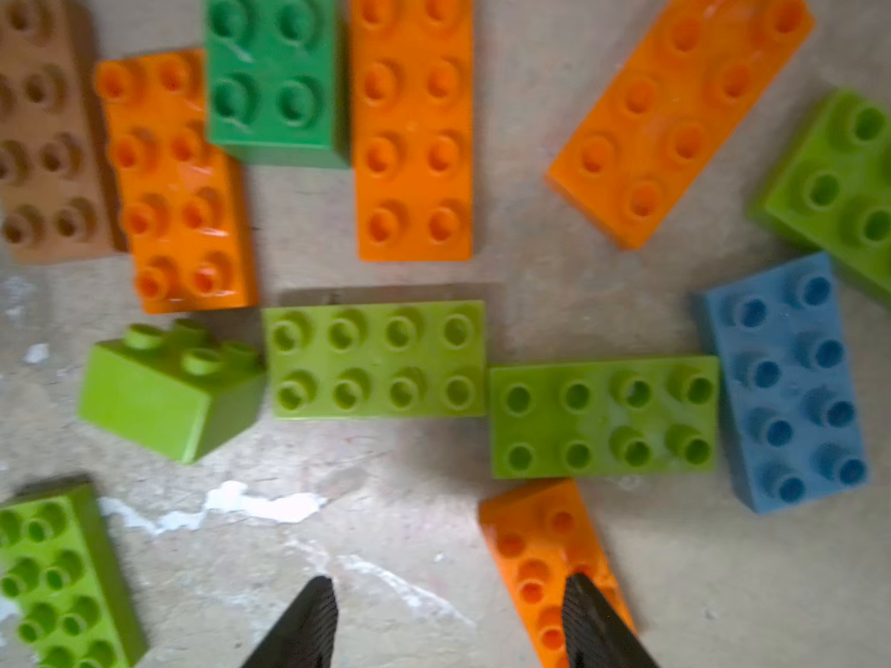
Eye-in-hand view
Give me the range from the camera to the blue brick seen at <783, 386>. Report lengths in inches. ~4.5 inches
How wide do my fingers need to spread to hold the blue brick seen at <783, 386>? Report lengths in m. ~0.033 meters
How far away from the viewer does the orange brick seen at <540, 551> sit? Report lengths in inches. ~4.9 inches
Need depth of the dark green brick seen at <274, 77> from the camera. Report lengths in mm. ~100 millimeters
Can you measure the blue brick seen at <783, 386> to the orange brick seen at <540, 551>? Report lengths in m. ~0.081 meters
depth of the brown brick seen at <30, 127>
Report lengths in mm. ~115 millimeters
